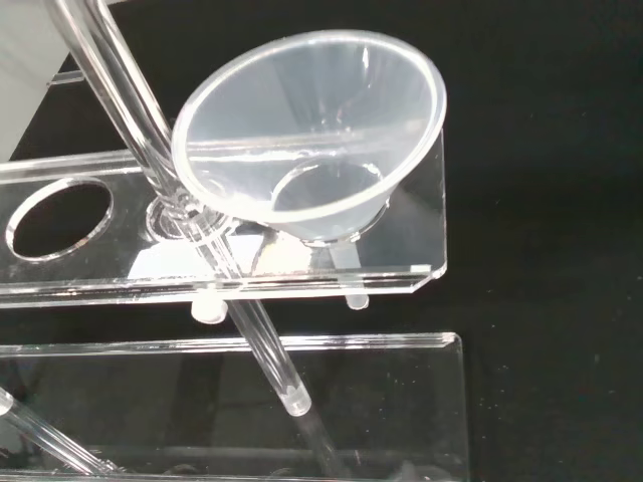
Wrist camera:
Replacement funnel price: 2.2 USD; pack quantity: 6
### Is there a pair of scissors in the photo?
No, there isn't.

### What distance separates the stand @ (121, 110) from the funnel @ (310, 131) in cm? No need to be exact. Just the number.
7

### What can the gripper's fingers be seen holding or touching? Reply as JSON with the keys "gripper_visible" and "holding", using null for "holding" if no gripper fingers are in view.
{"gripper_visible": false, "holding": null}

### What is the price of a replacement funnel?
A replacement funnel costs 2.2 USD.

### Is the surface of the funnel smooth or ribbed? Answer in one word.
Smooth

